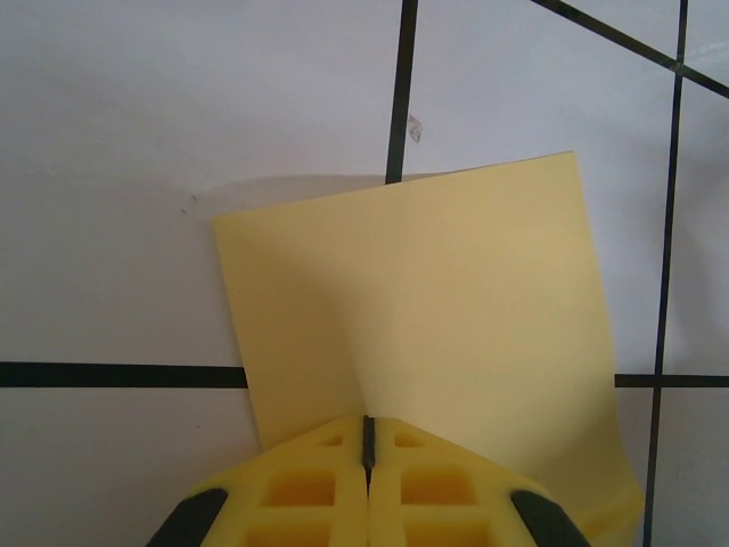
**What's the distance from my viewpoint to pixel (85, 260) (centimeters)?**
7.4cm

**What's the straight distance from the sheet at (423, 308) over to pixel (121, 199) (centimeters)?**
6.4cm

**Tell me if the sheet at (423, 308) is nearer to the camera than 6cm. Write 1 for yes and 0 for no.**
0

